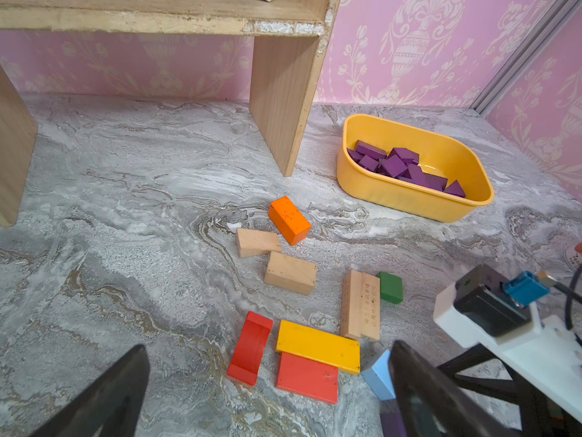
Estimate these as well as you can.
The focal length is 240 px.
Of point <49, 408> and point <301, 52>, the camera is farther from point <301, 52>.
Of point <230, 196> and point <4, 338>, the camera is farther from point <230, 196>.
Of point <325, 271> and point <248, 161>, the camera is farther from point <248, 161>.
